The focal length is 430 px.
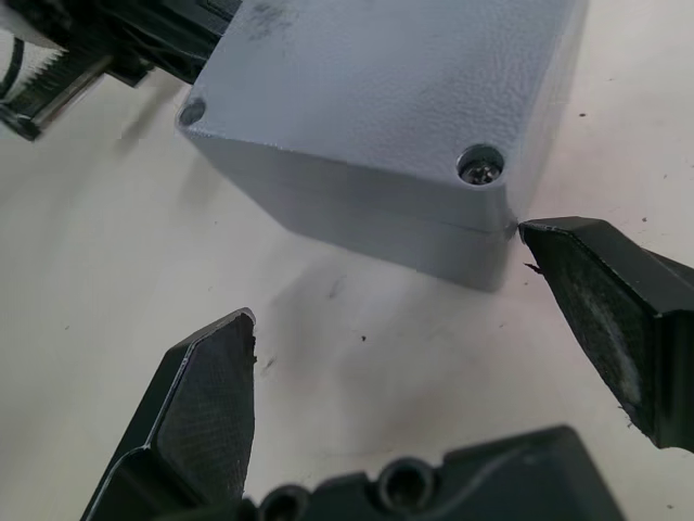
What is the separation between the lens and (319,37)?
0.098 meters

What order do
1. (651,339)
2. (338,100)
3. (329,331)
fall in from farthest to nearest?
(329,331)
(338,100)
(651,339)

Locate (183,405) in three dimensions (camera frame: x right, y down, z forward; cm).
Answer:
(-2.8, 2.5, 7.3)

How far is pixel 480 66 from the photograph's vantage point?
0.269ft

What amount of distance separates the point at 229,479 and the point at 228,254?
94mm

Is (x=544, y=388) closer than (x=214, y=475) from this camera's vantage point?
No

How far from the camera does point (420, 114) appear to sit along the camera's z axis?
0.269 ft

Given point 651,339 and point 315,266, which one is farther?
point 315,266

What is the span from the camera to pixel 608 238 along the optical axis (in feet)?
0.248

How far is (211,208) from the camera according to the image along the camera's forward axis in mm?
170

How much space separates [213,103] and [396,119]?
0.156 ft

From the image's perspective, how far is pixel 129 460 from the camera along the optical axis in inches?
2.51

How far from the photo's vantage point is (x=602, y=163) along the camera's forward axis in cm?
12.3

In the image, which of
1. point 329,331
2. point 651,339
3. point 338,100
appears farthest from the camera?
point 329,331

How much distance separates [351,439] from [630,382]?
0.074 meters

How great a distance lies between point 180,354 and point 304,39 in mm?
75

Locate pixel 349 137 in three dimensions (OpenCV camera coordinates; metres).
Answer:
(0.000, -0.024, 0.086)

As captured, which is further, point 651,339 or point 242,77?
point 242,77

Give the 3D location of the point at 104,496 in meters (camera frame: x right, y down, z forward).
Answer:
(-0.036, 0.035, 0.061)

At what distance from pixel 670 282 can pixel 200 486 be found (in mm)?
81

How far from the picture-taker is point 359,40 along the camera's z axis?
0.095m

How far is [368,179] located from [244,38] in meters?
0.052

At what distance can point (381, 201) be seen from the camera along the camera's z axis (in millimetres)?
96
